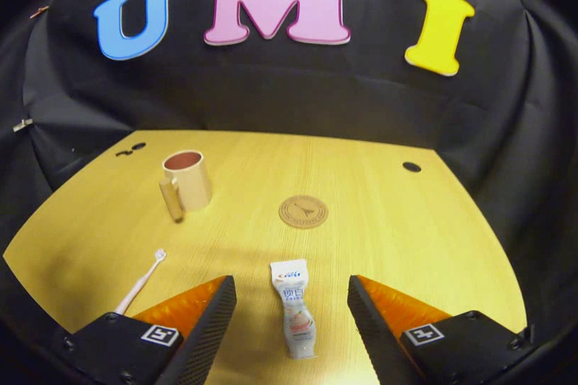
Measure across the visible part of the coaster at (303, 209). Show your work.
Actual size ≈ 8.9 cm
Edge pixels: (279, 212), (327, 212)
Apparent size = 327 - 279 = 48 px
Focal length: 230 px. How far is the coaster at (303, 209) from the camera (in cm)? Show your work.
Distance = focal length × actual size / apparent size = 230 × 8.9 / 48 = 42.6 cm
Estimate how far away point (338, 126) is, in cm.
64.9
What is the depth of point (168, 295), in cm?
24.6
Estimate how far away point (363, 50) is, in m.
0.453
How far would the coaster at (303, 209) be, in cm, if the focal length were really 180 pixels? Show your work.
Distance = focal length × actual size / apparent size = 180 × 8.9 / 48 = 33.4 cm
